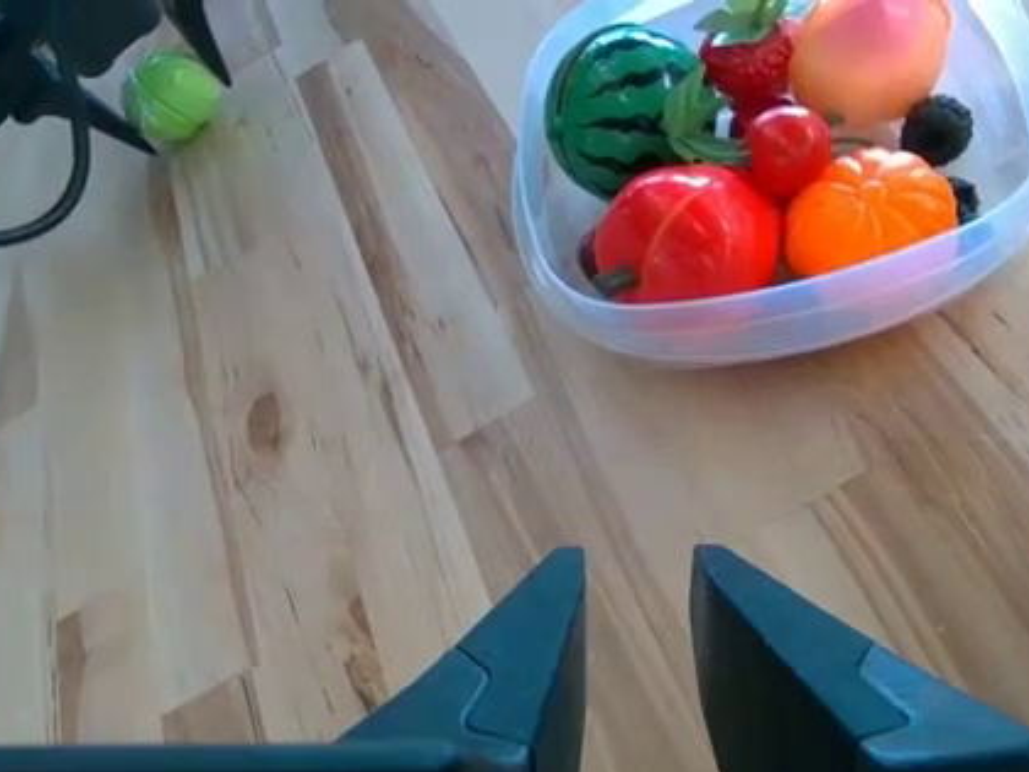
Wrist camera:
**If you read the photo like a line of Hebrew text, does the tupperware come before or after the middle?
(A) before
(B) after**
A

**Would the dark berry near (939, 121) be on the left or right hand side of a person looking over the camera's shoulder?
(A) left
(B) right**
B

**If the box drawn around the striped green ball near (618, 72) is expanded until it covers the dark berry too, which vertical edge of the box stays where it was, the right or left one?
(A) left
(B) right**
A

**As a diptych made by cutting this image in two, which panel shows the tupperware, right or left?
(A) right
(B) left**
A

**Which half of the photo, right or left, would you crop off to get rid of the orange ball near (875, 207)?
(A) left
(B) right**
B

